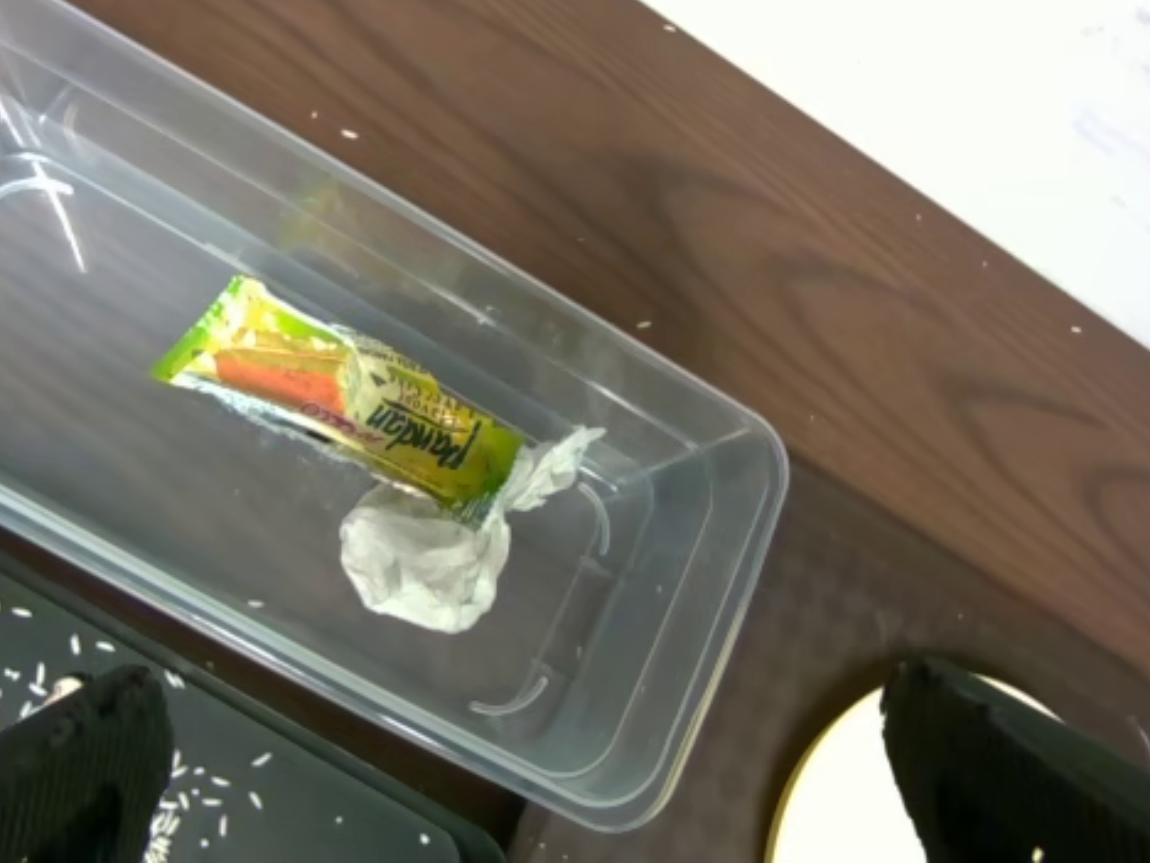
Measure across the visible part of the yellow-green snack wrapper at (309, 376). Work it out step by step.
True size ≈ 13.3 cm
Endpoints: (196, 324), (510, 471)
Size in pixels = √((510 − 196)² + (471 − 324)²) = 347 px
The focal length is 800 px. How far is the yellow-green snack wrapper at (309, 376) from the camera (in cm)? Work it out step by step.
Depth = focal length × true size / size in pixels = 800 × 13.3 / 347 = 30.7 cm
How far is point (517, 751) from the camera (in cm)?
29.9
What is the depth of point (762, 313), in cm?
39.7
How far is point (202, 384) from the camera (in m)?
0.296
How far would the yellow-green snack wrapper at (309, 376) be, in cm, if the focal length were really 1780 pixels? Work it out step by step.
Depth = focal length × true size / size in pixels = 1780 × 13.3 / 347 = 68.2 cm
